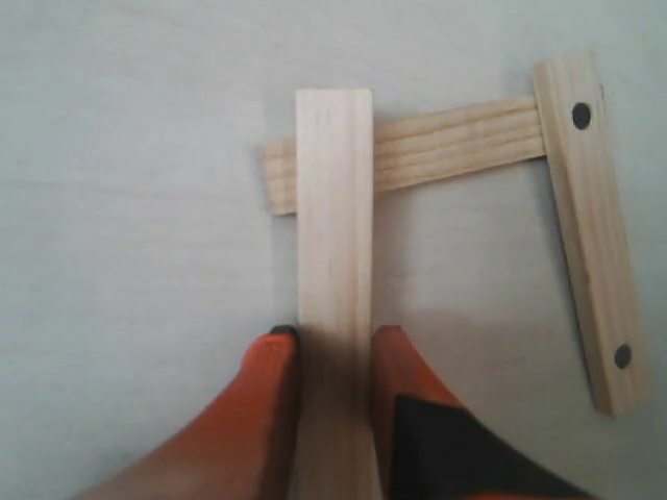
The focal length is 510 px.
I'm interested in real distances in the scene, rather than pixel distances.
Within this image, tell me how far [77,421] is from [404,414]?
0.246 ft

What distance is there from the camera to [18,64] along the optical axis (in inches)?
4.31

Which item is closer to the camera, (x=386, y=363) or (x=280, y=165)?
(x=386, y=363)

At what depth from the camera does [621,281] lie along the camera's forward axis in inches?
6.00

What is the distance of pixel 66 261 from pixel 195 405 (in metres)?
0.044

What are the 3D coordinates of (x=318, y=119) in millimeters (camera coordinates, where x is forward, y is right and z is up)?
(112, -3, 23)

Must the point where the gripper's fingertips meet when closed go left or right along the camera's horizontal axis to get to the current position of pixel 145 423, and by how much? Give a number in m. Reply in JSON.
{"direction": "left", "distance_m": 0.044}

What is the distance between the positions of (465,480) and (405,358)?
0.123ft

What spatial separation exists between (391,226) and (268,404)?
7.0 cm

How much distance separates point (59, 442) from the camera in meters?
0.111

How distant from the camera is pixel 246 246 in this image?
0.126 metres

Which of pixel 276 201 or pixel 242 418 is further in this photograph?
pixel 276 201

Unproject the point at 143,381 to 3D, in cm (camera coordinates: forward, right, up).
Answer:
(11.7, -4.3, -3.5)

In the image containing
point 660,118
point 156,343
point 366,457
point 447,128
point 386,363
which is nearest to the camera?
point 366,457

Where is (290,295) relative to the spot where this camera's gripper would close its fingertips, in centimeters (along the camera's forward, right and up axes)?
(1.0, -1.2, 1.4)

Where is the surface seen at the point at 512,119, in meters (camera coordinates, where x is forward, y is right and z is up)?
(0.148, 0.052, 0.031)

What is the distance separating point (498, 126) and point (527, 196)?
0.025 metres

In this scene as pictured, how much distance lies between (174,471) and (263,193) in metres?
0.075

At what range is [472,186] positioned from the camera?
14.9cm

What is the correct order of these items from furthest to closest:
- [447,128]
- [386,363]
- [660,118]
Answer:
1. [660,118]
2. [447,128]
3. [386,363]

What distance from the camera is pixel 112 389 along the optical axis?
115 millimetres

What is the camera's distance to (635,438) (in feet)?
0.558

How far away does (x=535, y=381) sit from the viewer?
0.156 metres

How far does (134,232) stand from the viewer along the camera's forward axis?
4.61 inches

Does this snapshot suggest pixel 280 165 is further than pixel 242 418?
Yes

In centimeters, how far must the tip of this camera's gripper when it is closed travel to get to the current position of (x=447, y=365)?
4.0

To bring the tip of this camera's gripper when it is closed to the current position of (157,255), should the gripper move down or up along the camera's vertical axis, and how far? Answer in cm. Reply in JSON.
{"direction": "up", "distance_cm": 2.5}
